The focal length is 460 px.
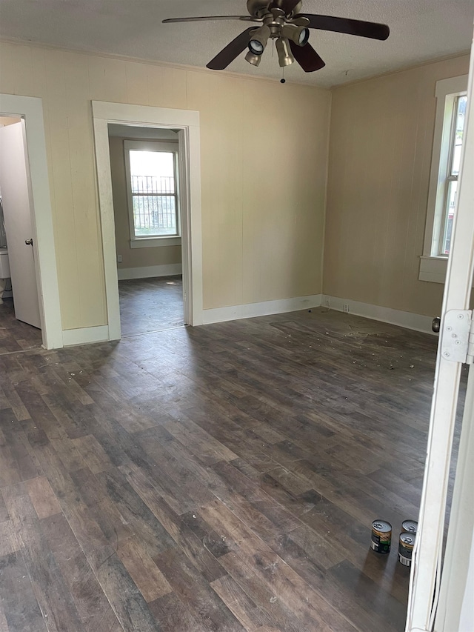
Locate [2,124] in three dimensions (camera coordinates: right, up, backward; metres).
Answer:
(-2.79, 2.28, -5.46)

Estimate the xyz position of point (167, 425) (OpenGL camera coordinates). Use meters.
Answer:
(-0.43, -0.67, -2.82)

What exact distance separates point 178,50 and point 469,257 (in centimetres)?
381

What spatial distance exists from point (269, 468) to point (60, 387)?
183 centimetres

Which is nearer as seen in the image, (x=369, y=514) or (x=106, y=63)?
(x=369, y=514)

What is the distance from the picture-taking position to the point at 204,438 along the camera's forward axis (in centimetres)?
267

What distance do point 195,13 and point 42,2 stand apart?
1000mm

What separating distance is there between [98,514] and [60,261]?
279 cm

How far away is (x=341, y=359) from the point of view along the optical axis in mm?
4031

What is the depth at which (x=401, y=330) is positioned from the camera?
492 cm

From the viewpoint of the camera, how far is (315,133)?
554cm

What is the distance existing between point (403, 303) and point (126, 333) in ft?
9.86

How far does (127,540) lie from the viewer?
6.12 ft

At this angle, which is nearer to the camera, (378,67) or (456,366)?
(456,366)

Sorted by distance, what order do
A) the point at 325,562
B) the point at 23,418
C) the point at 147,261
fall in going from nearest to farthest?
the point at 325,562
the point at 23,418
the point at 147,261

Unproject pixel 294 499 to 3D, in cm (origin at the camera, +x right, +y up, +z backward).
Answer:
(26, -85, -212)

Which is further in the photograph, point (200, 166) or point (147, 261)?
point (147, 261)

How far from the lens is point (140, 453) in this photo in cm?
251

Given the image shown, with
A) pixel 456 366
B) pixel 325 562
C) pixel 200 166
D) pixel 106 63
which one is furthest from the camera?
pixel 200 166

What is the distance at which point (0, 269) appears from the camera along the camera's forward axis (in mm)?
6078

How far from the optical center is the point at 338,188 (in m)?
5.61

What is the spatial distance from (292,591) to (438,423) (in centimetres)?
96

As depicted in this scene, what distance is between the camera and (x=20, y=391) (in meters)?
3.33
